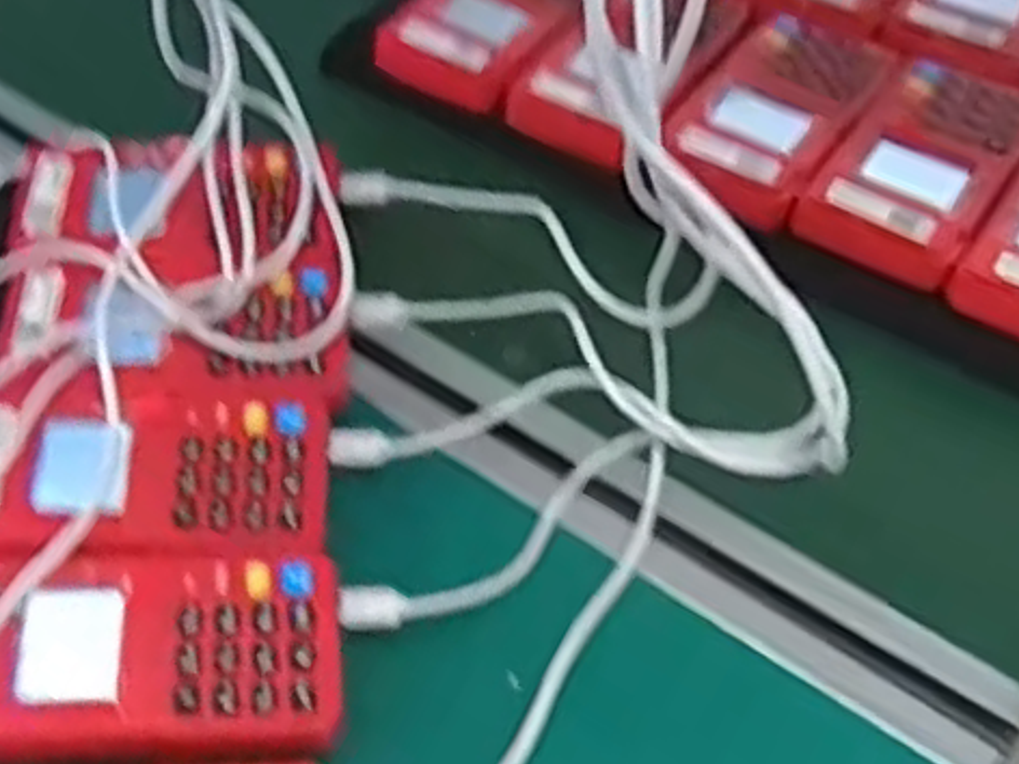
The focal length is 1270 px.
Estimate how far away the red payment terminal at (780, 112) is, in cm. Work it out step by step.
Edge pixels: (865, 41), (738, 220)
Physical span ≈ 8.9 cm
Apparent span = sqrt((865 - 738)^2 + (220 - 41)^2) = 219 px
Distance = focal length * physical span / apparent span = 1270 * 8.9 / 219 = 51.6 cm
